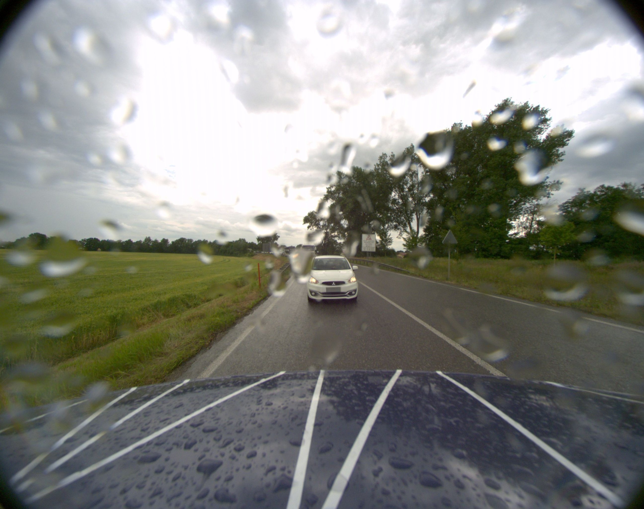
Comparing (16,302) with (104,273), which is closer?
(16,302)

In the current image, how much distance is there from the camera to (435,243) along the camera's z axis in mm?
53397

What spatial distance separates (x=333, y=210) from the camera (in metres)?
70.7

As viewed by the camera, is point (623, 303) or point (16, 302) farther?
point (16, 302)

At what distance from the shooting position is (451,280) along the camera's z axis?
13.0 meters

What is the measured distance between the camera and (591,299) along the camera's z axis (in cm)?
810

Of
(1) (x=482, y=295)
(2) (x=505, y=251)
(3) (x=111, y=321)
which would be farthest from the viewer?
(2) (x=505, y=251)

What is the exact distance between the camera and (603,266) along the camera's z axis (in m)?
17.9

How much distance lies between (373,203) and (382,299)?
225 feet

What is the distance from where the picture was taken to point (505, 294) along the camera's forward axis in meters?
8.30

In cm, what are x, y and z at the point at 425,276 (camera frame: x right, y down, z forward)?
(636, 123, 1401)

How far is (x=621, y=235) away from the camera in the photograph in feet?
82.6

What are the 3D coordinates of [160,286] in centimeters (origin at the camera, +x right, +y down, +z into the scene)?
(-1148, 208, 1598)

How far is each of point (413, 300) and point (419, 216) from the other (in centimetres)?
6206

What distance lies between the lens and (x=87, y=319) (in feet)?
23.6

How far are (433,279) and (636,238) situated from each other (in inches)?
1335

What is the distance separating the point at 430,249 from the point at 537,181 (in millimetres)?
24466

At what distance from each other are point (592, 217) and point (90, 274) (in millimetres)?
59552

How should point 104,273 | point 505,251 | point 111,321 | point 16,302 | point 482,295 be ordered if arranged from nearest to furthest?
point 111,321
point 482,295
point 16,302
point 104,273
point 505,251

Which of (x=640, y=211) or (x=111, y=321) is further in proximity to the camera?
(x=640, y=211)

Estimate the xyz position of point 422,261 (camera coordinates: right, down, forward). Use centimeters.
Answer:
(1330, 58, 3017)

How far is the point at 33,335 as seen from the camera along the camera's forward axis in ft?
19.3

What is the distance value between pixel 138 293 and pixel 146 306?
5.44 m
